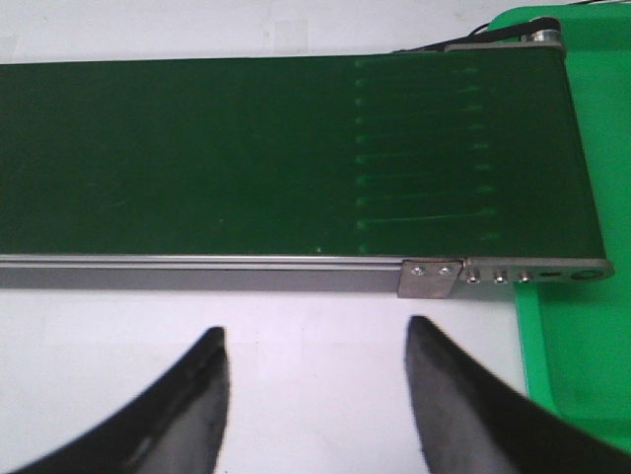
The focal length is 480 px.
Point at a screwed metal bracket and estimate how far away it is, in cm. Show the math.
Pixel: (431, 277)
Edges: (399, 279), (456, 279)
Apparent span = 456 - 399 = 57 px
Real span ≈ 3.4 cm
Depth = focal length · real span / apparent span = 480 · 3.4 / 57 = 28.6 cm
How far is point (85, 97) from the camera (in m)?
0.34
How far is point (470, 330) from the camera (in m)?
0.33
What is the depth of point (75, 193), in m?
0.31
